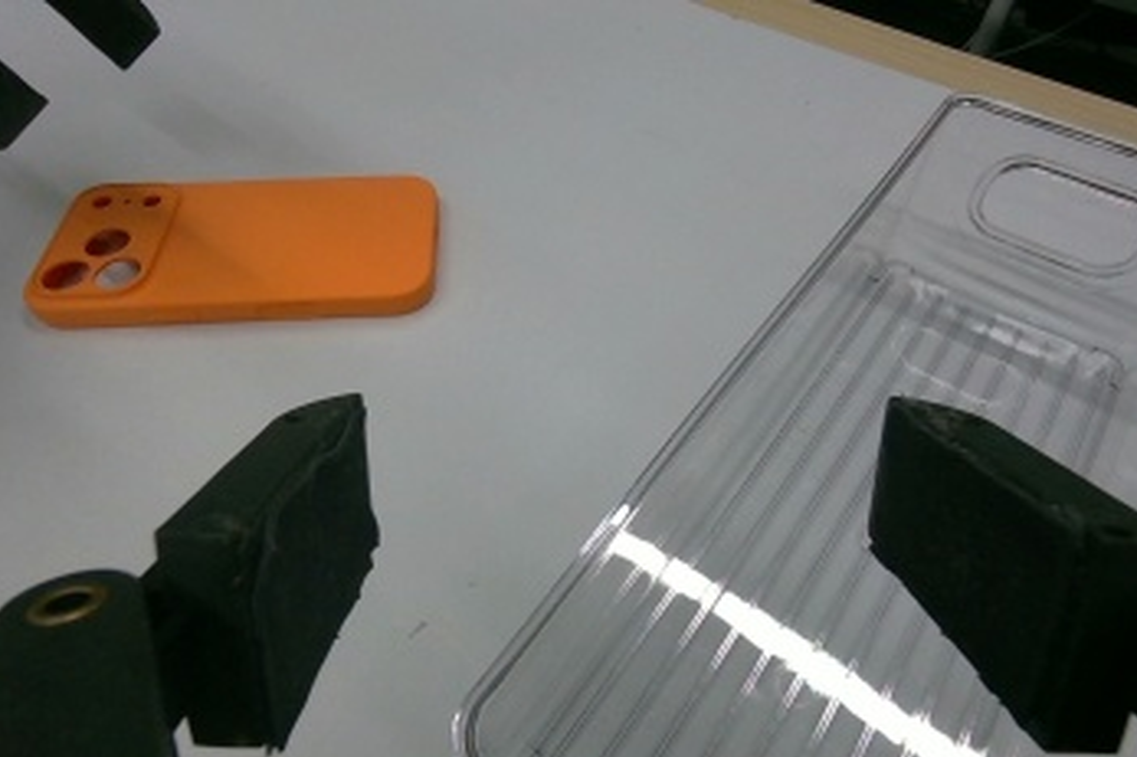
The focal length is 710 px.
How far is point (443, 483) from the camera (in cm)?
22.9
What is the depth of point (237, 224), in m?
0.286
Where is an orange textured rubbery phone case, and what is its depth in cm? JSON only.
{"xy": [253, 250], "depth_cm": 27.7}
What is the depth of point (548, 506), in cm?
22.4
